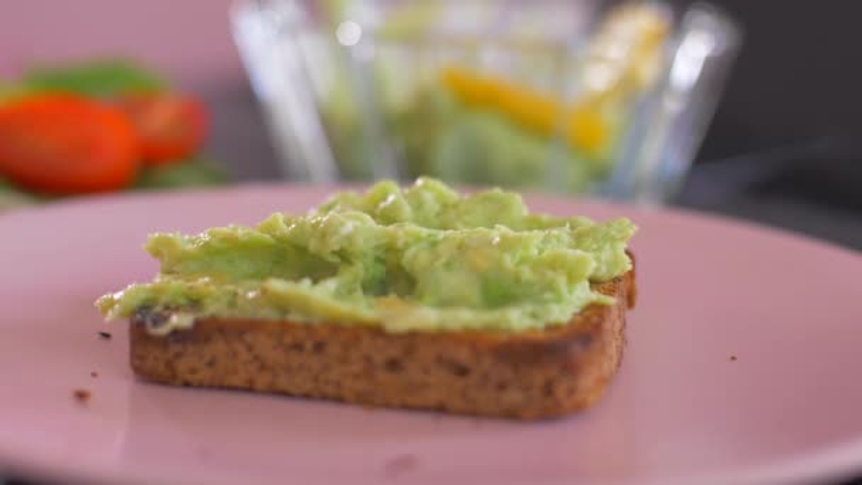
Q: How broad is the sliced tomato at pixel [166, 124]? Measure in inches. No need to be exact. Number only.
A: 1
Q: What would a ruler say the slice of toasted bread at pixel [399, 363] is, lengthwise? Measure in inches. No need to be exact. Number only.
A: 4
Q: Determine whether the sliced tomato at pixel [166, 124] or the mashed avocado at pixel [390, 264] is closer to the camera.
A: mashed avocado
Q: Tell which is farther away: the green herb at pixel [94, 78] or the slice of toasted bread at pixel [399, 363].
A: green herb
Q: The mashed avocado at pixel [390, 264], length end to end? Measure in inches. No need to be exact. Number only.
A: 4
